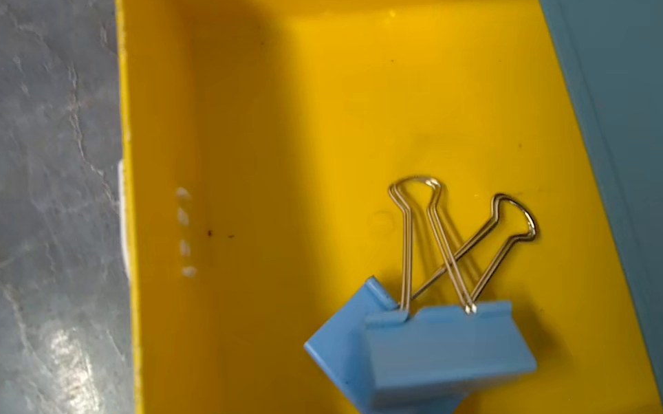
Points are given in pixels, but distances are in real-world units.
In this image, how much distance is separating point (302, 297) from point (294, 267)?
0.037 feet

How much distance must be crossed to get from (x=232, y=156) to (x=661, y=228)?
0.157 m

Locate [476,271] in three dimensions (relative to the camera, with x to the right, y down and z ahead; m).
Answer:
(0.058, 0.024, 0.177)

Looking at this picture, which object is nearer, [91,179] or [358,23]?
[358,23]

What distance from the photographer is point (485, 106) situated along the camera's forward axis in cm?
19.4

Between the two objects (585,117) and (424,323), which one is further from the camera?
(424,323)

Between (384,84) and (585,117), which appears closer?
(585,117)

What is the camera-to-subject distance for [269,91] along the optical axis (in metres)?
0.203

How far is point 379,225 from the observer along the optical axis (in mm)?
186

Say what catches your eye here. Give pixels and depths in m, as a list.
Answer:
- pulled-out yellow drawer (269, 69): 0.204 m

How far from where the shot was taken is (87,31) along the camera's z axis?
375mm

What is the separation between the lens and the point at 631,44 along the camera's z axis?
0.439ft

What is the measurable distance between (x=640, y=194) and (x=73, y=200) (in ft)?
1.105

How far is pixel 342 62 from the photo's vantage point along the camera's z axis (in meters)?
0.203

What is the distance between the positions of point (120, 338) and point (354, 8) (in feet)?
0.785

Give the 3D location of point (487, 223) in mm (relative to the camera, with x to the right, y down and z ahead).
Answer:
(63, 6, 177)

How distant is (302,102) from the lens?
200 millimetres

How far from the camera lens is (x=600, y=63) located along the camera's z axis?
13.2 centimetres
